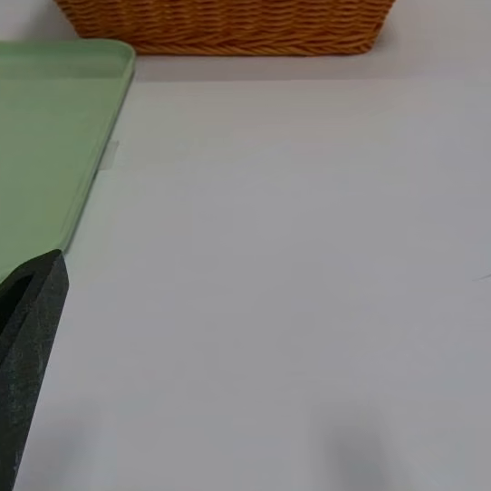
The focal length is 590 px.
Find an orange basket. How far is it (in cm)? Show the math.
Location: (170, 7)
Edge pixels: (62, 9), (389, 9)
Apparent size = 389 − 62 = 327 px
Physical size ≈ 23.2 cm
Distance from the camera = focal length × physical size / apparent size = 590 × 23.2 / 327 = 41.9 cm
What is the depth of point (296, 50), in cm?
43.6
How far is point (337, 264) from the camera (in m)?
0.28
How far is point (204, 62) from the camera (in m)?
0.44
